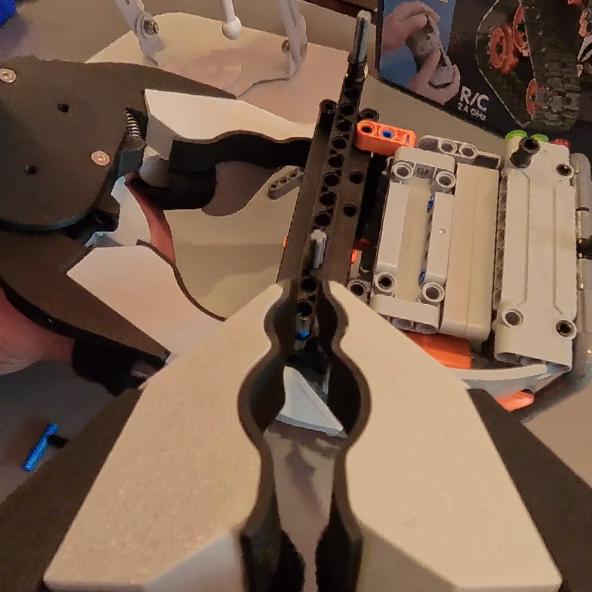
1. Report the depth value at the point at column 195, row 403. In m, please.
Roughly 0.090 meters.
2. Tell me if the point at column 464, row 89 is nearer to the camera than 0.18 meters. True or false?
False.
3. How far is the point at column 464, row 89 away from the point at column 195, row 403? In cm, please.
They're about 34.6 centimeters apart.
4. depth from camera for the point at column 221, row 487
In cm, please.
Estimated at 7.4 centimeters.
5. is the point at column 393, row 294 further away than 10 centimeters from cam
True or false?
True.
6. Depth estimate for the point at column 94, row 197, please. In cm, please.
17.7 centimeters.
